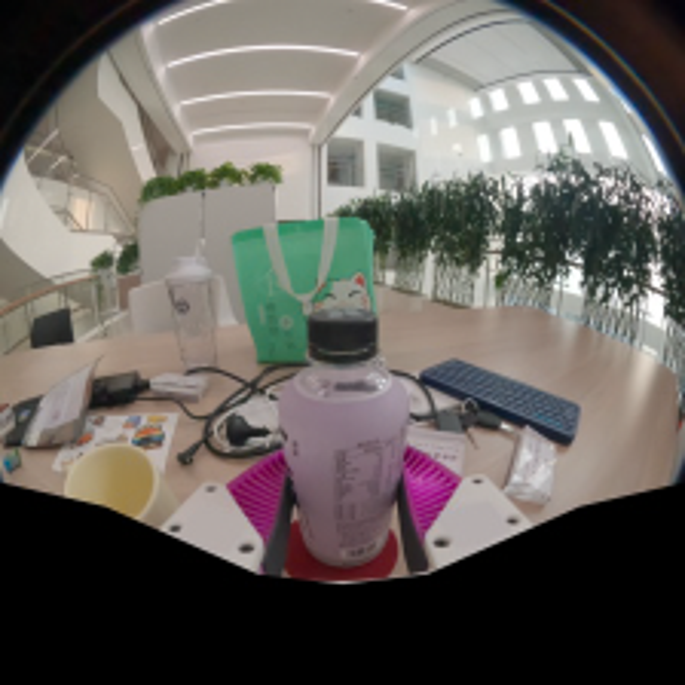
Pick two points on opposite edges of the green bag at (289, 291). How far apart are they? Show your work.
Real size ≈ 23.4 cm
Opposite edges: (242, 297), (370, 281)
Size in the image = √((370 − 242)² + (297 − 281)²) = 129 px
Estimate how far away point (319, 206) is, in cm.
544.5
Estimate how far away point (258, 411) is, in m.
0.33
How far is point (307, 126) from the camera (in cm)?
500.5
